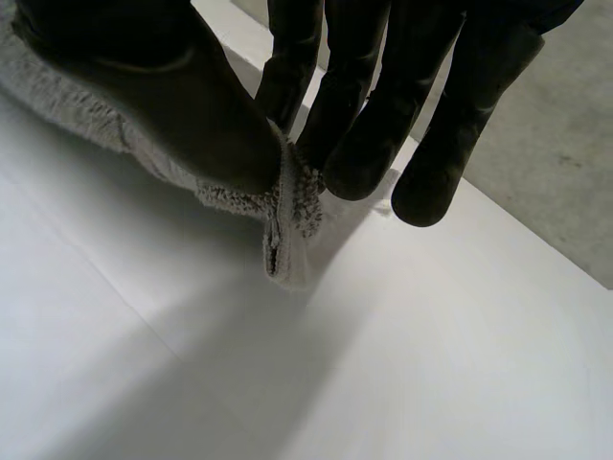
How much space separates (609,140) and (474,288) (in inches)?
13.20

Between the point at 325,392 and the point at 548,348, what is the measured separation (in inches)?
9.70

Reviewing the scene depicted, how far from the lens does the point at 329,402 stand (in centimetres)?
21.0

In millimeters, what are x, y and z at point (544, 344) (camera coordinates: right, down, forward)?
(220, 107, 341)

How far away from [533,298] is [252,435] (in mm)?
342

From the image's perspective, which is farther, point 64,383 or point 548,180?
point 548,180

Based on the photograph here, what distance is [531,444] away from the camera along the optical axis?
0.839ft

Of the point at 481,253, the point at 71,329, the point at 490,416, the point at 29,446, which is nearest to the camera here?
the point at 29,446

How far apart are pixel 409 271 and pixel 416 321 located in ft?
0.16

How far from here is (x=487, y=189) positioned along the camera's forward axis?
593 mm

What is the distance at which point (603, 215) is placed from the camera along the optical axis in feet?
1.72

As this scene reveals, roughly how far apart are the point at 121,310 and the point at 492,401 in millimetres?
252

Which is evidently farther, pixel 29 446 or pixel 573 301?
pixel 573 301

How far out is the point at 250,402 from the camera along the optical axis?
0.625 ft

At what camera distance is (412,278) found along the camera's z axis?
0.31 meters

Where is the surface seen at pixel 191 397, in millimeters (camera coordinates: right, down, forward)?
(-54, 82, 180)

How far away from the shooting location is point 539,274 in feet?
1.46

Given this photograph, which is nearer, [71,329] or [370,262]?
[71,329]

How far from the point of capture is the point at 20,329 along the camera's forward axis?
0.547ft

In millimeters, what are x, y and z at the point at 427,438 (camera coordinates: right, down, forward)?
(74, 125, 221)

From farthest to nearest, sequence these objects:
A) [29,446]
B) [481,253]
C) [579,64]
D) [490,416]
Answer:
[579,64] > [481,253] > [490,416] > [29,446]

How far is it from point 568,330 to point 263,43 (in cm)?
58.4

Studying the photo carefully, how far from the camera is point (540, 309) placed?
1.257 feet
